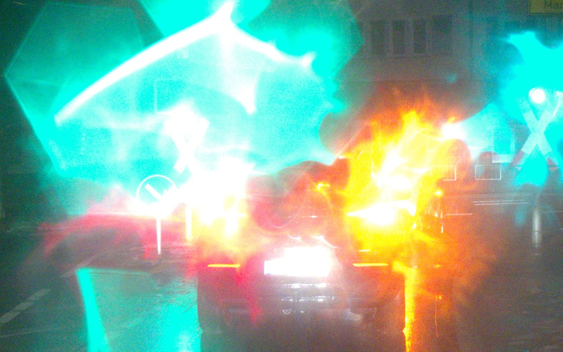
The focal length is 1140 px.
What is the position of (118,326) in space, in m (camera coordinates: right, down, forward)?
(-1.44, 1.32, 10.06)

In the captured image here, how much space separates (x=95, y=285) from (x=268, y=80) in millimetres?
28723

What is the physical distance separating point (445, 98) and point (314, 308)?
32.3 metres

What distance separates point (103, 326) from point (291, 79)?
104ft

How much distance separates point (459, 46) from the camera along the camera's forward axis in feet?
133

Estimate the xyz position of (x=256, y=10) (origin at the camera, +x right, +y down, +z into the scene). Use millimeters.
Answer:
(-910, -6015, 41857)

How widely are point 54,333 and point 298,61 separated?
3234cm

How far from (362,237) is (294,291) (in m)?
0.69

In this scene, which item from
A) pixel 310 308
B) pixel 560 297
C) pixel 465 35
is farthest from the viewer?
pixel 465 35

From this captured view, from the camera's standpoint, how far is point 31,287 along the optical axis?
13.4 m

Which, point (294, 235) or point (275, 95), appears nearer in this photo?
point (294, 235)

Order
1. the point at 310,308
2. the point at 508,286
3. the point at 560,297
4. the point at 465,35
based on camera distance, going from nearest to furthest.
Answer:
the point at 310,308 → the point at 560,297 → the point at 508,286 → the point at 465,35

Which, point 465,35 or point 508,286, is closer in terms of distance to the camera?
point 508,286

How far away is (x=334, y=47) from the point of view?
41.2m

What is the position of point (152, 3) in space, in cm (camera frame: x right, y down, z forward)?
(-481, -635, 4253)

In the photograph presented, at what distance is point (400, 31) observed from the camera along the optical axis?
4100 centimetres

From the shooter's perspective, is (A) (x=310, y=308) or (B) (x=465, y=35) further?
(B) (x=465, y=35)

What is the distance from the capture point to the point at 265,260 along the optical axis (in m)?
9.17

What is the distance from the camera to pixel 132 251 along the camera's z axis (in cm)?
1704

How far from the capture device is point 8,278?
14.7 m

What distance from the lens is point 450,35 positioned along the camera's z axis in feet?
133

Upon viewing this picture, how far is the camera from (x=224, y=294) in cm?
921

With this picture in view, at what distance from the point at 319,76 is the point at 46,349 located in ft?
108
